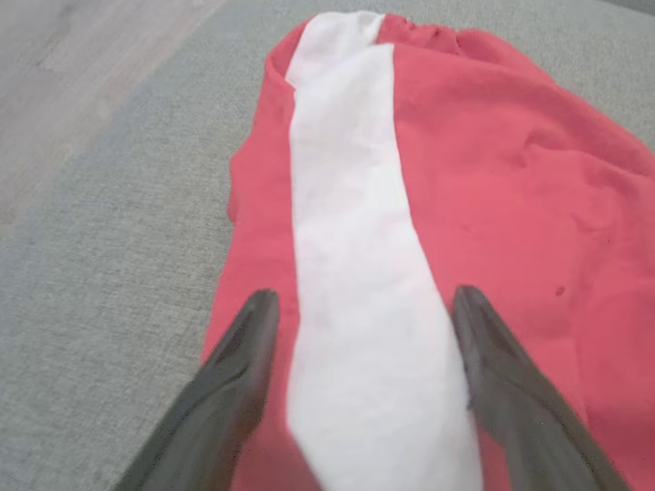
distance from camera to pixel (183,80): 0.227 metres.
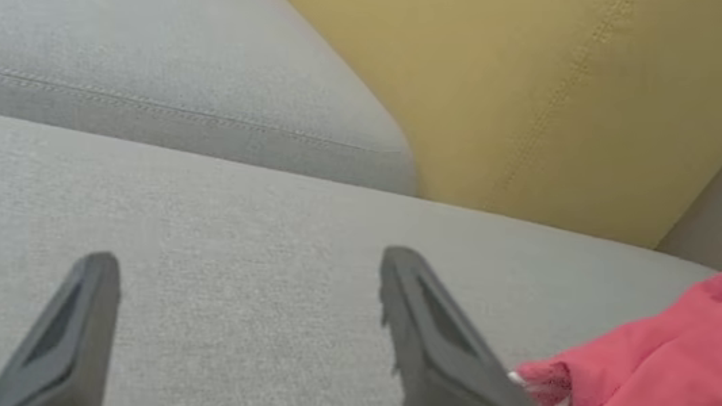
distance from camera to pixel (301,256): 0.336 metres.
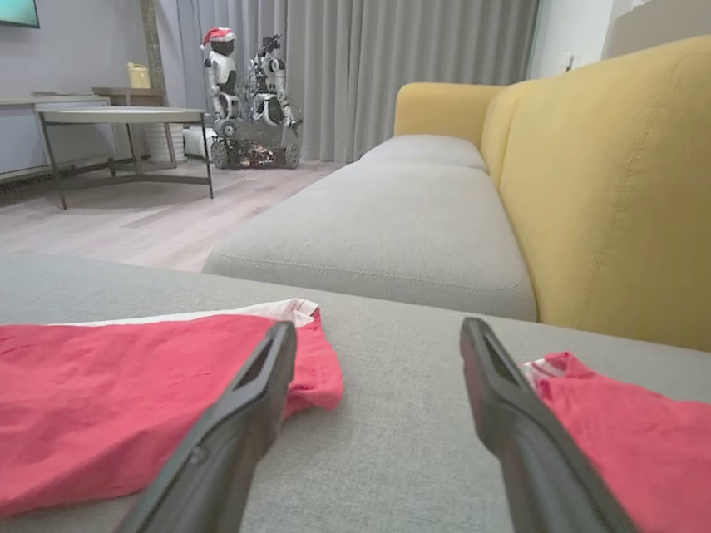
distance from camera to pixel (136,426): 0.219 metres.
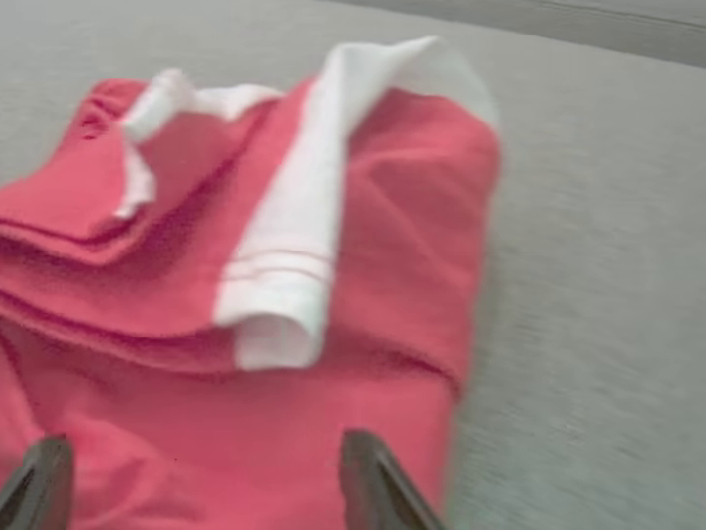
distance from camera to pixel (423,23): 0.393 metres.
